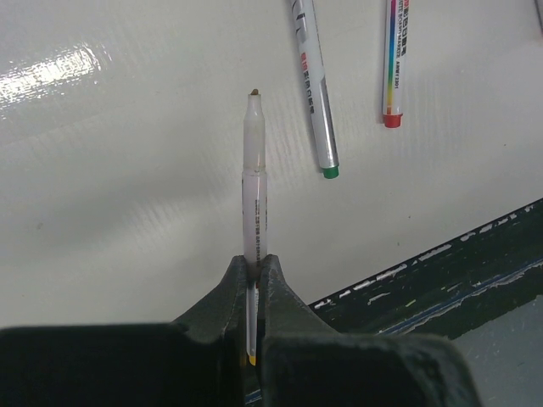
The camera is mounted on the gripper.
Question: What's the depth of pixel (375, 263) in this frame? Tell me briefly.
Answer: Approximately 243 mm.

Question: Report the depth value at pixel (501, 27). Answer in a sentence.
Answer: The camera is 189 mm from pixel (501, 27).

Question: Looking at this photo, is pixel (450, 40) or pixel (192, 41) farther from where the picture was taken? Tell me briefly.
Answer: Pixel (450, 40), by depth.

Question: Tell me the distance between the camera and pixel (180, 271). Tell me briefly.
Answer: Looks like 196 mm.

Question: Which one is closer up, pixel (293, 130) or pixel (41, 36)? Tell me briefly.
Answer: Pixel (41, 36), I think.

